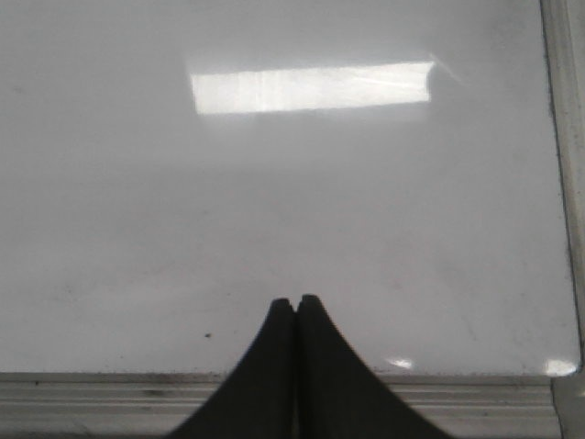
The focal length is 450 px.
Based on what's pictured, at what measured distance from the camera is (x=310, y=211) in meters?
0.157

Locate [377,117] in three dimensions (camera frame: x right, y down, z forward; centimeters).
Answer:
(3.1, -3.7, 16.1)

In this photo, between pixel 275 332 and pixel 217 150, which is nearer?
pixel 275 332

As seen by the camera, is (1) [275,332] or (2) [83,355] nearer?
(1) [275,332]

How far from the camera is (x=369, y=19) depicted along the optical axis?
168 mm

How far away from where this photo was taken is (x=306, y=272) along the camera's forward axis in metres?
0.154

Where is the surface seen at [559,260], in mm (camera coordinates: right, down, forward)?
(88, 13, 149)

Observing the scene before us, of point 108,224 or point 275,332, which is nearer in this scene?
point 275,332

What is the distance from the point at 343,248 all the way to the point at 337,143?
38 mm

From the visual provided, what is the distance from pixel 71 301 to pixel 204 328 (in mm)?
47

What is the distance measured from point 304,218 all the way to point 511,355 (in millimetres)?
81

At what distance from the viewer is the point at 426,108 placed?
0.161 metres

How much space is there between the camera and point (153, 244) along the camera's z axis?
0.157 metres

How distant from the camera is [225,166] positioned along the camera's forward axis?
16.0cm

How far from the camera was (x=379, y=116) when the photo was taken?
0.161 m

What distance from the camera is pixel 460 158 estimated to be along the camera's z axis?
157 mm

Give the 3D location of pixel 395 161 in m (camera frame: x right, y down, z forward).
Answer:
(0.036, -0.021, 0.158)

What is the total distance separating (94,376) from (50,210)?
0.193 ft

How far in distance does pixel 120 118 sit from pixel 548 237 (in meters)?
0.155

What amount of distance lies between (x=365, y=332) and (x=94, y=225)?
3.95 inches

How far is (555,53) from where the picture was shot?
0.530ft
